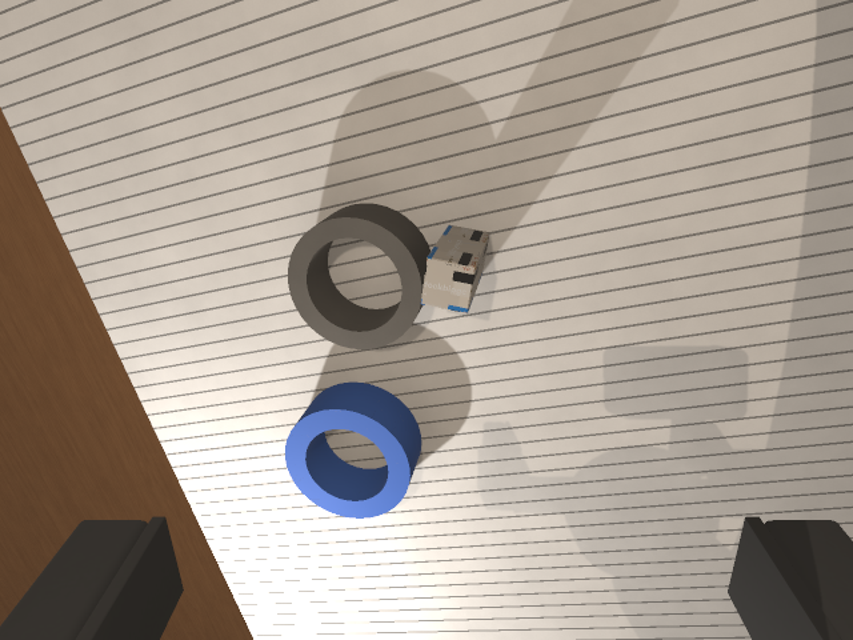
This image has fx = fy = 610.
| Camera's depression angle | 64 deg |
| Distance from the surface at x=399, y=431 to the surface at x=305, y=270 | 6.3 in |
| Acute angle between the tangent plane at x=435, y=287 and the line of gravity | 90 deg |
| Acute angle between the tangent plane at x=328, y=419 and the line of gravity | 90 deg |
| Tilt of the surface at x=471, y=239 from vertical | 0 deg |
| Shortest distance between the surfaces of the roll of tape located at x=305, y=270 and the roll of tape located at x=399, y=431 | 2.3 in |
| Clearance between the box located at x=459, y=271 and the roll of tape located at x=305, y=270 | 0.3 in |
